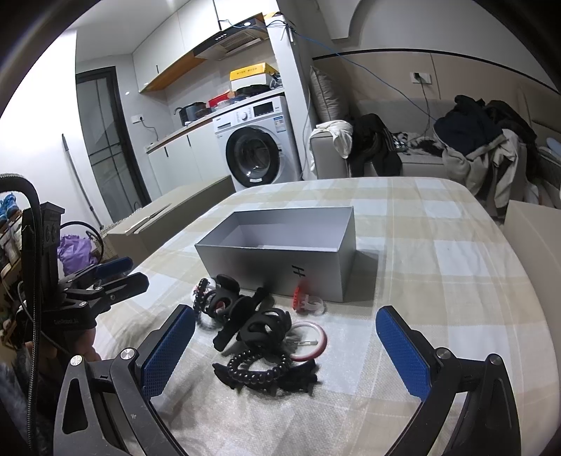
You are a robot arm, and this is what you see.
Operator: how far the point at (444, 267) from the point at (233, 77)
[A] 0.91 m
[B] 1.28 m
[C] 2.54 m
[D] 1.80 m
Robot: [D]
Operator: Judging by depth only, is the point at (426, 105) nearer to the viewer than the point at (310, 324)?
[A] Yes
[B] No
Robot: [B]
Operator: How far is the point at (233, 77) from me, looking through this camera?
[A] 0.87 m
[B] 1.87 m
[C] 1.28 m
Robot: [C]
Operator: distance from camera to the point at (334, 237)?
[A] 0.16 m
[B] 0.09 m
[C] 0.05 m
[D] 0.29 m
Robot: [D]
